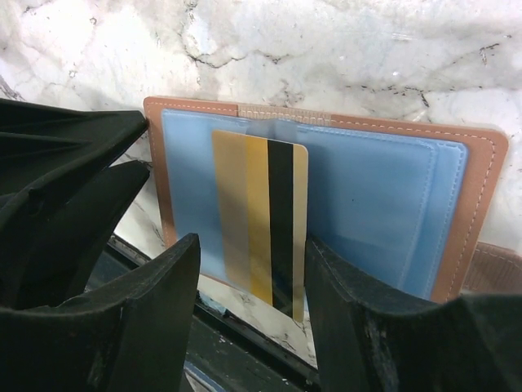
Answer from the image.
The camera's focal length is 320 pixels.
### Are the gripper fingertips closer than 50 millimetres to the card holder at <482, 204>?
No

